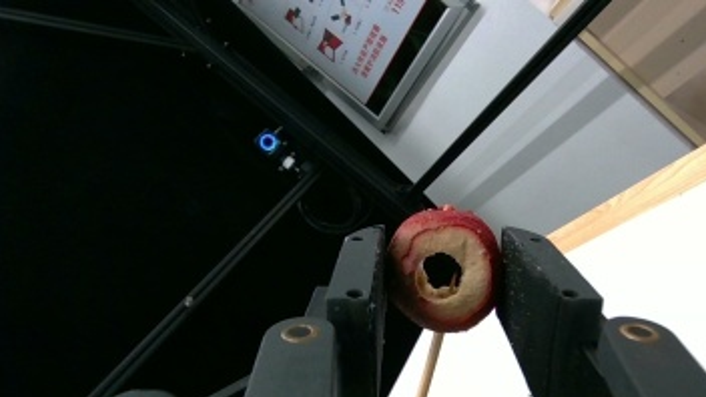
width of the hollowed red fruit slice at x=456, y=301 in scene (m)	0.026
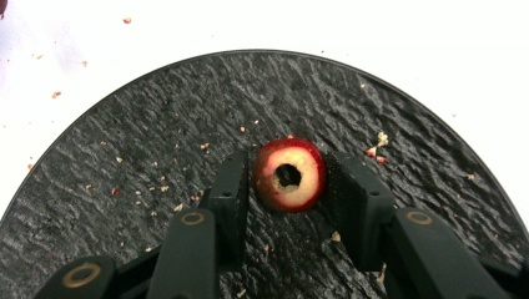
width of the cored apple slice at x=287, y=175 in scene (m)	0.023
